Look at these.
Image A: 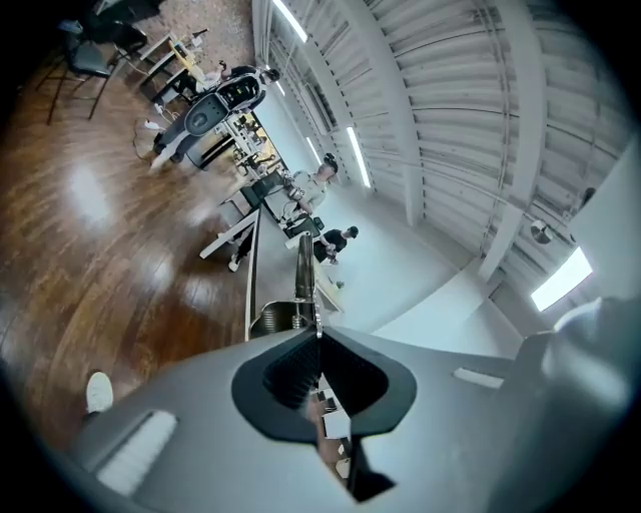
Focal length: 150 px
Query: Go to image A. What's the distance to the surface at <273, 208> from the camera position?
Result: 1.58 m
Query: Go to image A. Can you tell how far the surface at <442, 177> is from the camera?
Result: 1.80 m
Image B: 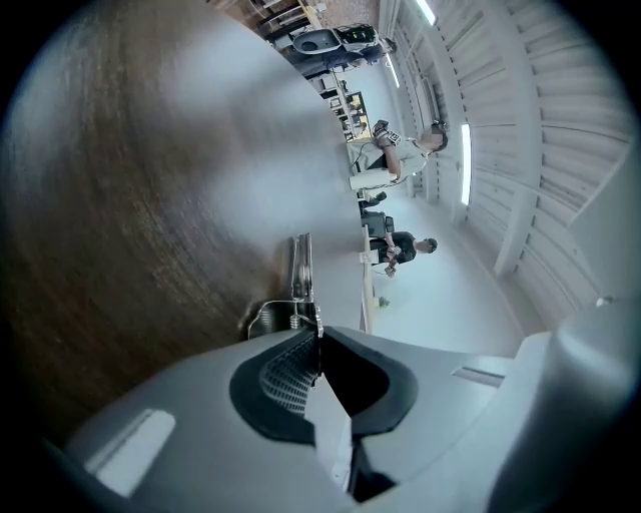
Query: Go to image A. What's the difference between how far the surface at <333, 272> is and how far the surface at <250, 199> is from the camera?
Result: 1.15 m
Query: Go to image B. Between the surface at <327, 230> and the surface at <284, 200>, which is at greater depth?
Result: the surface at <327, 230>
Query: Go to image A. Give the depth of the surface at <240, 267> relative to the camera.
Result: 1.81 m
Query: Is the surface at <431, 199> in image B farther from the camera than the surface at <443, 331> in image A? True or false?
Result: true
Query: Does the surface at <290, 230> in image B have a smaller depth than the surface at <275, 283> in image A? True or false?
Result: true
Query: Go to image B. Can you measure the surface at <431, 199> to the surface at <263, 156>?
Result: 5.93 m
